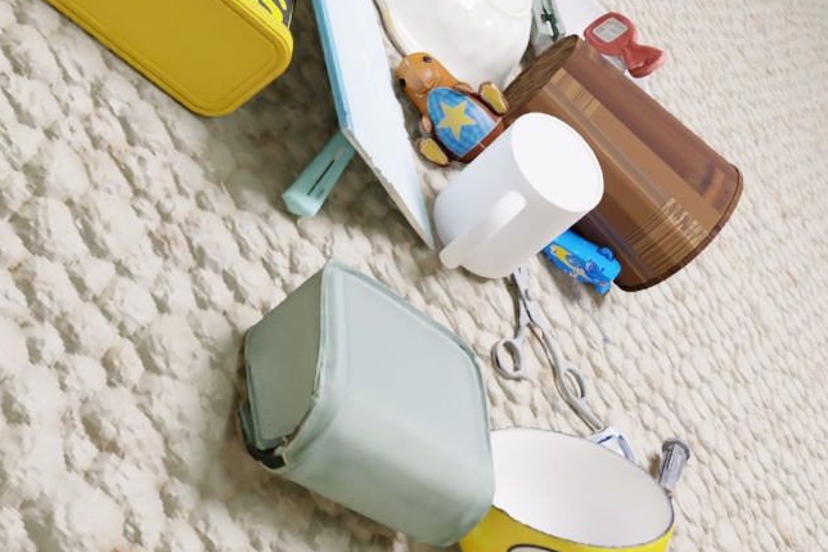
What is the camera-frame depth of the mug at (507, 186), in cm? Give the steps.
Edges: (439, 258), (584, 139)
Physical size parallel to the image plane ≈ 12.1 cm
Apparent size = √((584 − 439)² + (258 − 139)²) = 188 px
Focal length ≈ 1180 px
Distance from the camera = focal length × physical size ÷ apparent size = 1180 × 12.1 ÷ 188 = 75.9 cm
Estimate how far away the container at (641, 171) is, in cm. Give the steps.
Edges: (522, 70), (703, 251)
Physical size parallel to the image plane ≈ 19.7 cm
Apparent size = √((703 − 522)² + (251 − 70)²) = 256 px
Distance from the camera = focal length × physical size ÷ apparent size = 1180 × 19.7 ÷ 256 = 90.8 cm
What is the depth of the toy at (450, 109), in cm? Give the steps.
Edges: (434, 57), (434, 164)
Physical size parallel to the image plane ≈ 7.8 cm
Apparent size = 164 − 57 = 107 px
Distance from the camera = focal length × physical size ÷ apparent size = 1180 × 7.8 ÷ 107 = 86.0 cm
